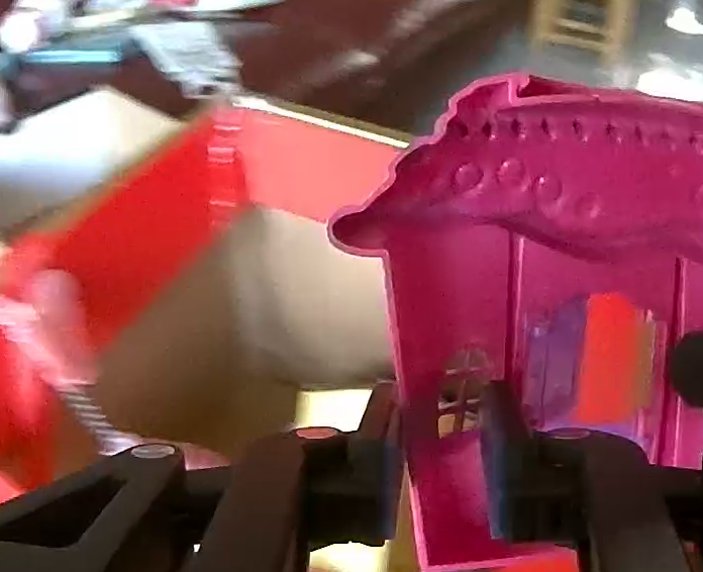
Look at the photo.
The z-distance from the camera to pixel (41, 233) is 33 cm.
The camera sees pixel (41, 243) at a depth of 33 cm.
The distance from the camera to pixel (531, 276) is 13 cm.
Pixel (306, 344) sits 53 cm from the camera.
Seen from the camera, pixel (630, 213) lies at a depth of 13 cm.
